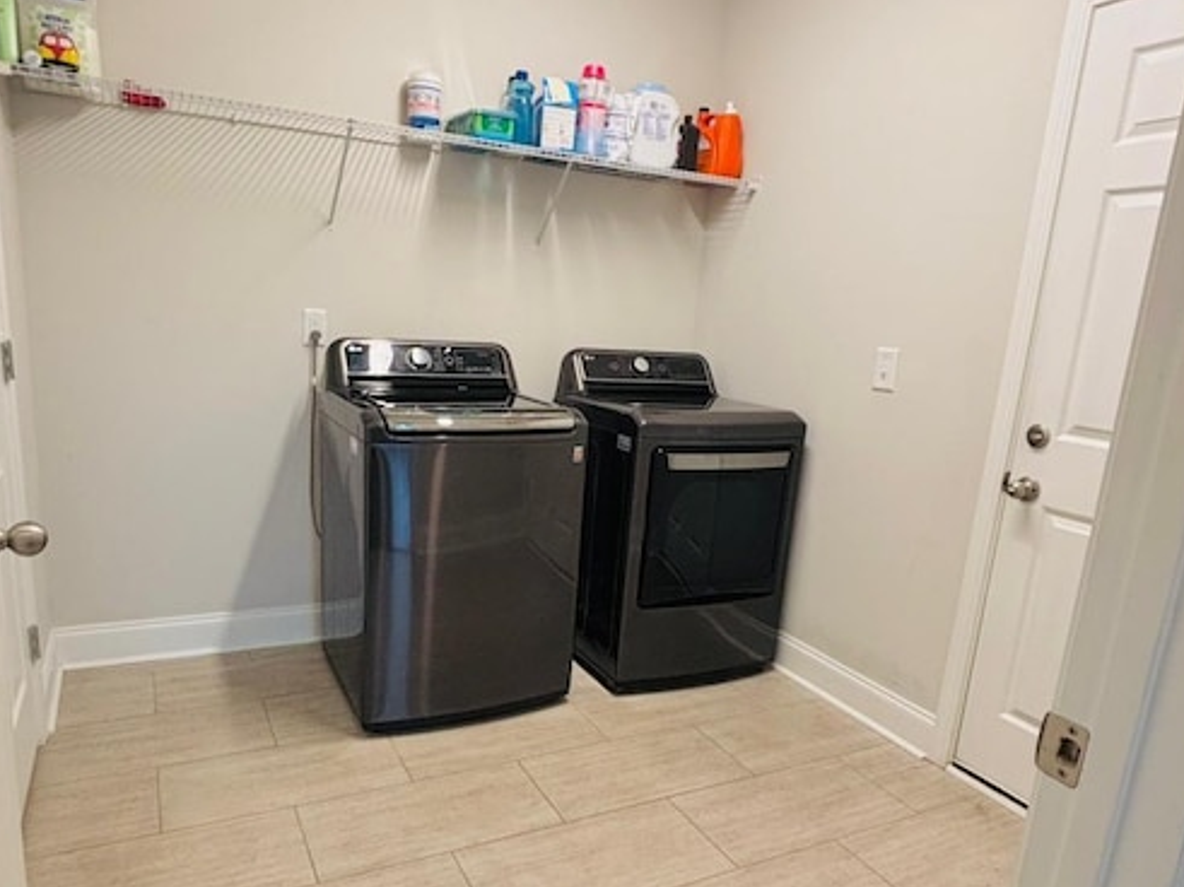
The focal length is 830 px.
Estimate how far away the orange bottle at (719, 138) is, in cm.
299.4
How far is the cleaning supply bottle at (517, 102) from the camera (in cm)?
268.0
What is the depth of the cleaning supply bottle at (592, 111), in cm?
272.9
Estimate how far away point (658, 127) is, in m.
2.844
